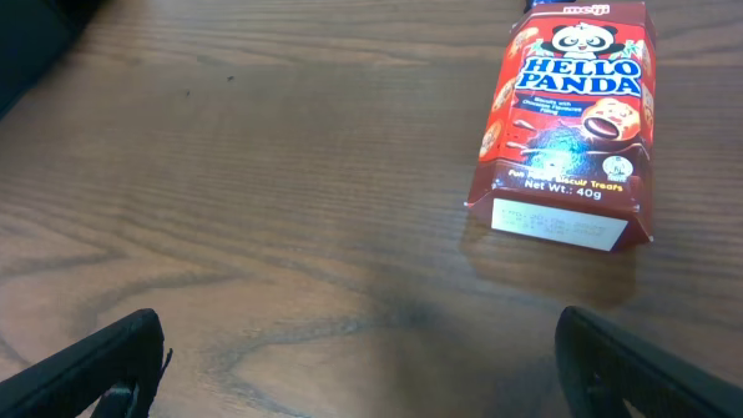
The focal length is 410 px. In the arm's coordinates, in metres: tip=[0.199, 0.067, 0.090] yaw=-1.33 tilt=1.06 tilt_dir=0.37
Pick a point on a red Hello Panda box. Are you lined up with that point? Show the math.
Red Hello Panda box: pixel (562, 179)
Where the gripper would land if lowered vertically: (404, 404)
Error right in the picture ≈ 0.078 m
Error up in the picture ≈ 0.079 m
Picture right, in the arm's axes = (cos(yaw), sin(yaw)) = (cos(-1.33), sin(-1.33)) = (0.238, -0.971)
Picture up, in the arm's axes = (-sin(yaw), cos(yaw)) = (0.971, 0.238)
Move = error right · picture right + error up · picture up = 0.078 · (0.238, -0.971) + 0.079 · (0.971, 0.238) = (0.095, -0.057) m
Target = tip + move = (0.199, 0.067) + (0.095, -0.057) = (0.294, 0.010) m
Length of the move = √(0.095² + (-0.057)²) = 0.111 m
Lined up (within 0.02 m)? 0.111 ≥ 0.02, so no
